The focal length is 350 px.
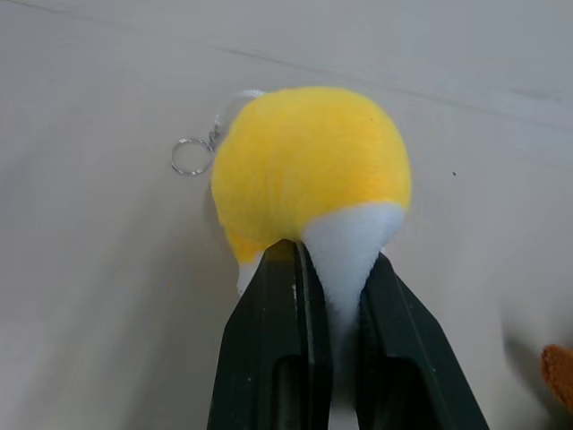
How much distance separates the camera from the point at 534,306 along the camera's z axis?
4.96 inches

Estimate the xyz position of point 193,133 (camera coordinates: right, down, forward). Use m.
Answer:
(-0.036, -0.034, 0.147)

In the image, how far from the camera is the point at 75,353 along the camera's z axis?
0.329ft

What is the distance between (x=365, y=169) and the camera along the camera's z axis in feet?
0.232

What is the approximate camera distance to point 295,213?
3.00 inches

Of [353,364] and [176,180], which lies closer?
[353,364]

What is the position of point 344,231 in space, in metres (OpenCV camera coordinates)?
(0.012, 0.003, 0.067)

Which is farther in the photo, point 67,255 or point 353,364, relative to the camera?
point 67,255

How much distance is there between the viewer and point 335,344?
6.4cm

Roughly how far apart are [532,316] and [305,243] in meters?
0.103

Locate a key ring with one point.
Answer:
[189,156]

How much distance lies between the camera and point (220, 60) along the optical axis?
0.175 m

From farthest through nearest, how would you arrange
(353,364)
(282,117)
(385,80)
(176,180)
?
(385,80), (176,180), (282,117), (353,364)

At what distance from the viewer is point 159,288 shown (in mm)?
112

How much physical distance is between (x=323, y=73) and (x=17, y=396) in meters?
0.176

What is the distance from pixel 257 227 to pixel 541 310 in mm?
110

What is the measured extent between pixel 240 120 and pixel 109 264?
2.49 inches

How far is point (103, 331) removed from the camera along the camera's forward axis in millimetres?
104
